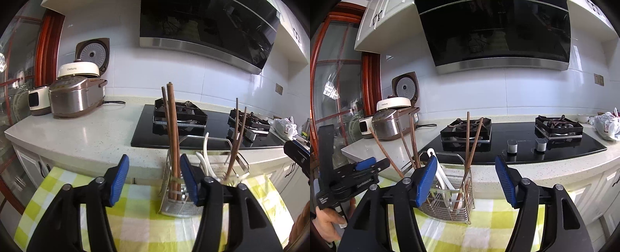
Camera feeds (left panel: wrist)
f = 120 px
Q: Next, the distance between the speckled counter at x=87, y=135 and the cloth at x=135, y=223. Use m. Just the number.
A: 0.284
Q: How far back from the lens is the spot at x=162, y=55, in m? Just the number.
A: 0.663
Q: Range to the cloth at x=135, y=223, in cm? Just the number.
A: 19.5
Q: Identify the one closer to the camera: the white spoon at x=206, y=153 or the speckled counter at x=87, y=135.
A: white spoon
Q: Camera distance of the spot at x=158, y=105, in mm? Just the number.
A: 552
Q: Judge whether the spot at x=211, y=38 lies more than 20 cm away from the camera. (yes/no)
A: yes
